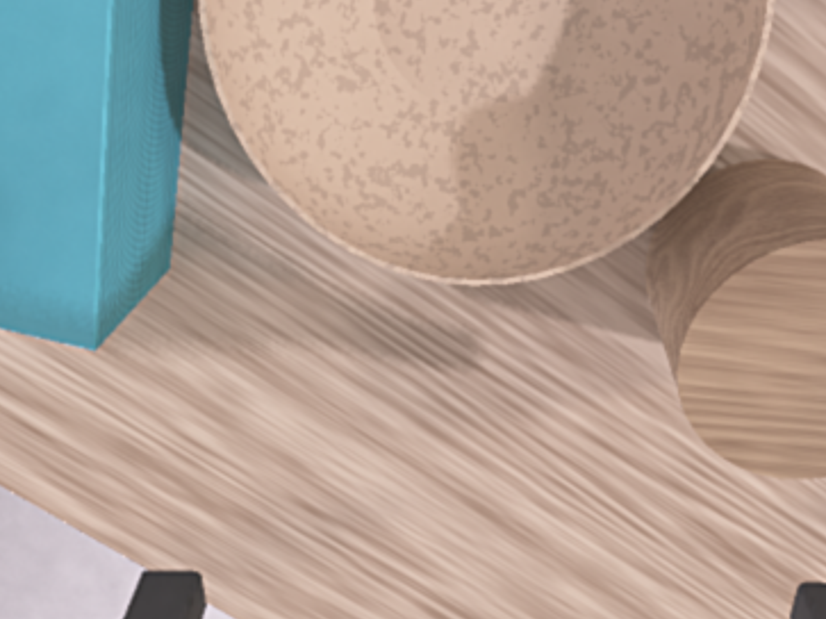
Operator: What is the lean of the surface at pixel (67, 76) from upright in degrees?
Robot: 90
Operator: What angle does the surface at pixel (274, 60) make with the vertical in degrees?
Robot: 44
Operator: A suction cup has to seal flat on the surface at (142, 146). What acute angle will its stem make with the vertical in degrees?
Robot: 90
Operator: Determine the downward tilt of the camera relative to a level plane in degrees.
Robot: 66
